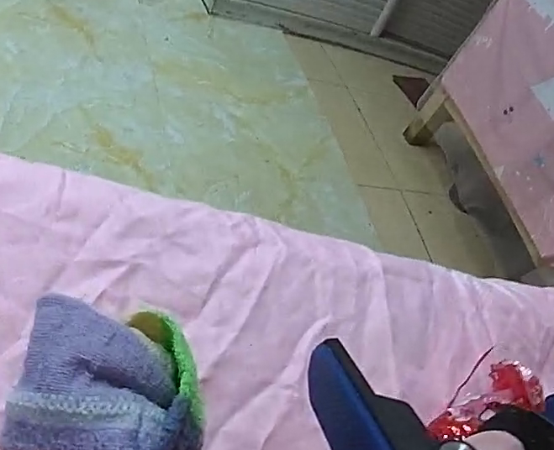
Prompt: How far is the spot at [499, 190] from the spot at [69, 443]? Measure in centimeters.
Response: About 162.5 cm

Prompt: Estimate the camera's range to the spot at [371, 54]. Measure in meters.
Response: About 2.230 m

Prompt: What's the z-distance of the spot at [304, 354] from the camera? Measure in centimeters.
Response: About 19.1 cm

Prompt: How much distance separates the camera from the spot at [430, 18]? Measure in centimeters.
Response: About 221.1 cm

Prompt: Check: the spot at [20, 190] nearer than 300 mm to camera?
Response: Yes

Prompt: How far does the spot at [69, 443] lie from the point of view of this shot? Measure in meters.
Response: About 0.099 m

